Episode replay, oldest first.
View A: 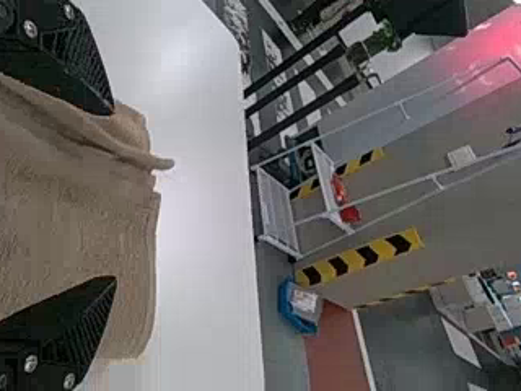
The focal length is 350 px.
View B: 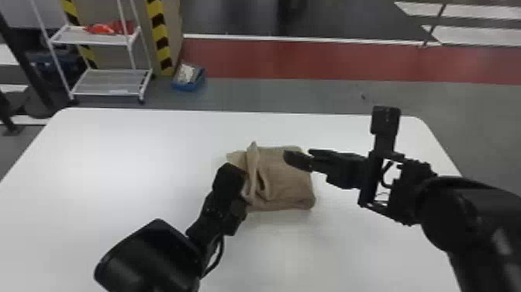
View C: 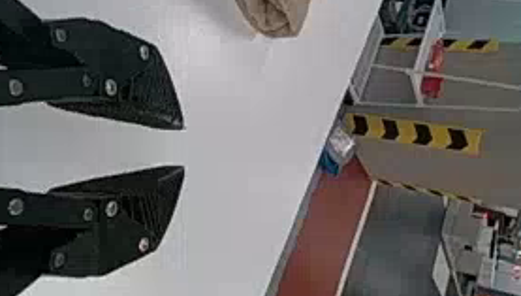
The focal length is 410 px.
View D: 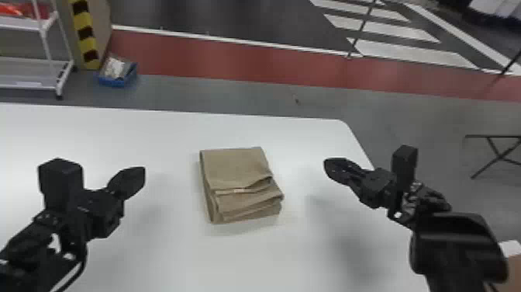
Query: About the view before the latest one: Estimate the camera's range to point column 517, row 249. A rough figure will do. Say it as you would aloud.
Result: One thousand ninety-nine centimetres.
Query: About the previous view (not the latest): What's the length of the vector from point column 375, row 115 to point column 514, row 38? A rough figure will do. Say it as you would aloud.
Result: Ninety-two centimetres.
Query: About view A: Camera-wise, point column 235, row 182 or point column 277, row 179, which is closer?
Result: Point column 235, row 182.
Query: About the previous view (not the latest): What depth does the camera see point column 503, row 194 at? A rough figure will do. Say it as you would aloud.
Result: Two hundred thirty-one centimetres.
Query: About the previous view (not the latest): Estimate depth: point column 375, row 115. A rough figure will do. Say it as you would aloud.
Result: Two hundred thirty-two centimetres.
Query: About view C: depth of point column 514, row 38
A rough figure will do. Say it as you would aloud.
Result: Two hundred fifteen centimetres.
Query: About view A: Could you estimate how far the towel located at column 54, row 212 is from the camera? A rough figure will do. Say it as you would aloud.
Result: Twenty-seven centimetres.
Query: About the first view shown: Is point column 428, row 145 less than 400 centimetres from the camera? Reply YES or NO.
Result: YES.
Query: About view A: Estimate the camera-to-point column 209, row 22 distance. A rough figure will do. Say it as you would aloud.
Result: Seventy-six centimetres.
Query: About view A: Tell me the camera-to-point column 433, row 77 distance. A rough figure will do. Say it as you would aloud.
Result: Two hundred thirty-three centimetres.
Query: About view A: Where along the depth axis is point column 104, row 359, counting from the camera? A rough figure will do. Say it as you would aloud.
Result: Twenty-eight centimetres.
